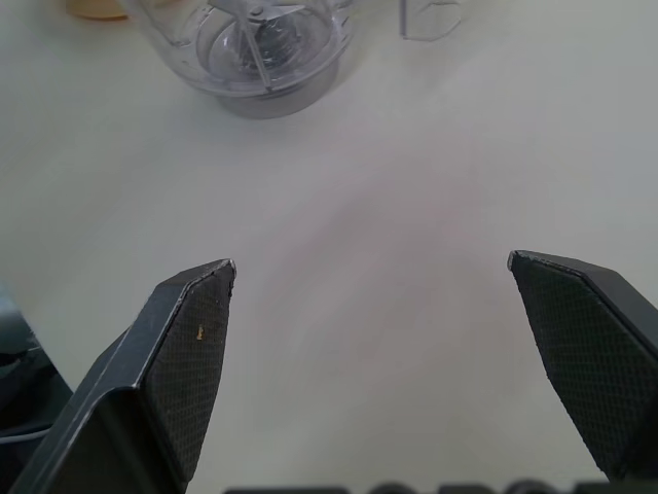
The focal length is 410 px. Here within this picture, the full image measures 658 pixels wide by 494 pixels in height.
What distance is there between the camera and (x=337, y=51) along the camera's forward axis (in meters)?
0.219

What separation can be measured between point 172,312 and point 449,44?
0.208m

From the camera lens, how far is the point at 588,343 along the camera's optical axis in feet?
0.234

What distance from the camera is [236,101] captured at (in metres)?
0.218

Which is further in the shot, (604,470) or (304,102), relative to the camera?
(304,102)

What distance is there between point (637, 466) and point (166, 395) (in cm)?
7.4

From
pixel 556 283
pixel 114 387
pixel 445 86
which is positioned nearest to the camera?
pixel 114 387

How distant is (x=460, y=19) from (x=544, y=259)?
18.5 centimetres

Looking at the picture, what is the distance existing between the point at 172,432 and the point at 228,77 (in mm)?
196

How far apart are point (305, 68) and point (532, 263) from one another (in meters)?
0.164

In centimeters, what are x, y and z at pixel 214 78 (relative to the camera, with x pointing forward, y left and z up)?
(22.0, 6.0, 9.2)

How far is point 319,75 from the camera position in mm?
215

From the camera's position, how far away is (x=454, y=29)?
217 millimetres

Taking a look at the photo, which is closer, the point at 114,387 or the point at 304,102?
the point at 114,387

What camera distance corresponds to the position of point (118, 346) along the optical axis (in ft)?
0.208

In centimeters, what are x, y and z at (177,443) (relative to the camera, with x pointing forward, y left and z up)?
(6.5, 2.4, -3.2)

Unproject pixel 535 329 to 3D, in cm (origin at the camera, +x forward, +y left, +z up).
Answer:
(9.2, -4.8, -1.9)

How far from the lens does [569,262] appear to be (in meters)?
0.084

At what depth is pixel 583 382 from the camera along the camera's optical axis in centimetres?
7.3

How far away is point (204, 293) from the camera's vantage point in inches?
3.17

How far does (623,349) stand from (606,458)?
0.066ft

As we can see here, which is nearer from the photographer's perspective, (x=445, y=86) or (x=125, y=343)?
(x=125, y=343)

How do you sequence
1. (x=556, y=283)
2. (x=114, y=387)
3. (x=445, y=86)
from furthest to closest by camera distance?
(x=445, y=86)
(x=556, y=283)
(x=114, y=387)
